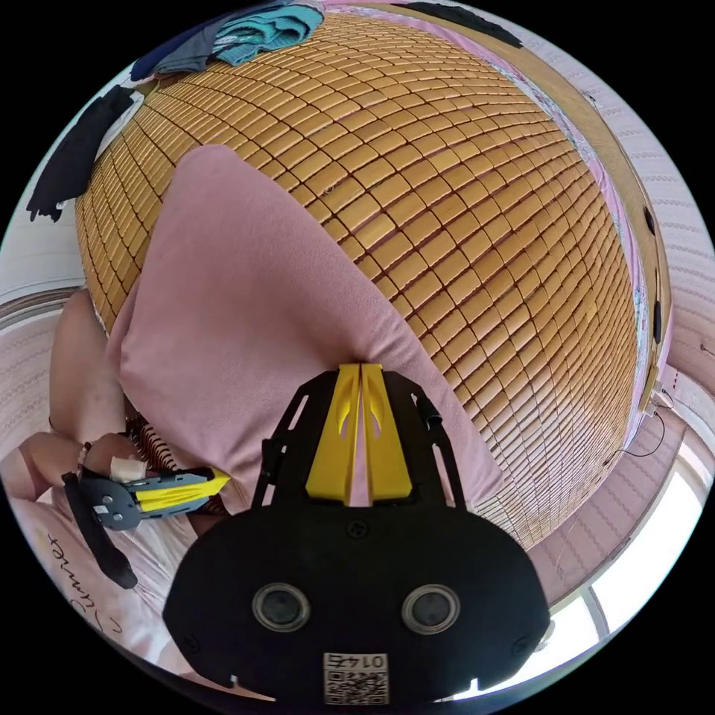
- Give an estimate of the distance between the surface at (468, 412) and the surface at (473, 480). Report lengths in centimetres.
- ~12.2 centimetres
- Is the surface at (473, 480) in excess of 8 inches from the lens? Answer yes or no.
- yes
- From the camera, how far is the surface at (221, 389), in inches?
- ~8.1 inches
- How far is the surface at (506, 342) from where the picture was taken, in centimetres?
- ~23.9 centimetres
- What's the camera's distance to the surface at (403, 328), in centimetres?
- ~20.9 centimetres
